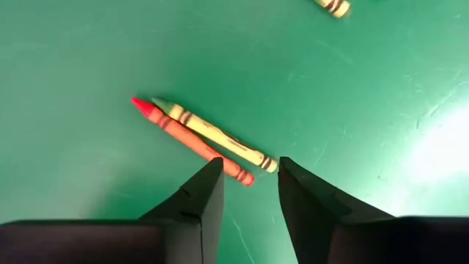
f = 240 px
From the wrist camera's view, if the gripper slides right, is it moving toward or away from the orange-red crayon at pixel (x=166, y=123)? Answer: away from
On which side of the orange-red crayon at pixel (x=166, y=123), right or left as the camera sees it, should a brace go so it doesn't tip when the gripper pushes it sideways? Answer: left
